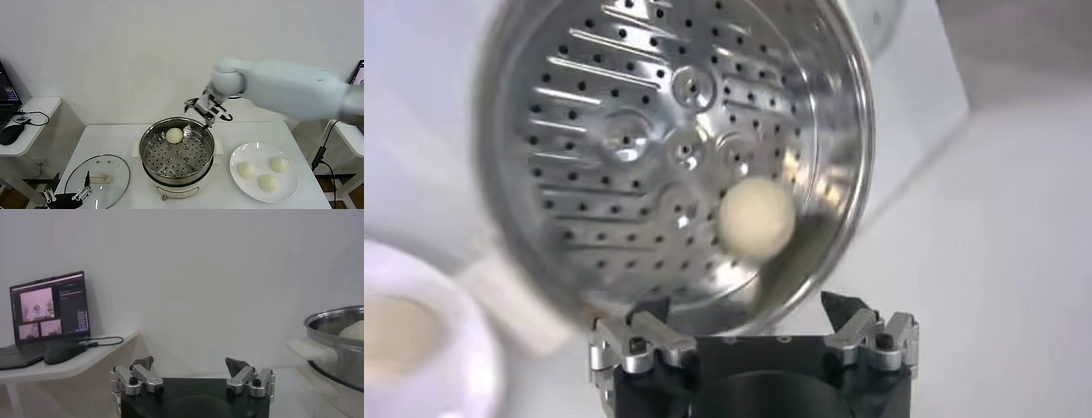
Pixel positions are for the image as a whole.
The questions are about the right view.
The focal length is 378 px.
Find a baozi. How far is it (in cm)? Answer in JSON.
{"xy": [757, 214], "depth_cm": 31.5}
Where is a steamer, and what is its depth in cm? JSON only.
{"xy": [591, 104], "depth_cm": 28.6}
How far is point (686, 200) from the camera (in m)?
0.334
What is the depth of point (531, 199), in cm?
27.6
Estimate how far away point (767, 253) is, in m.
0.331
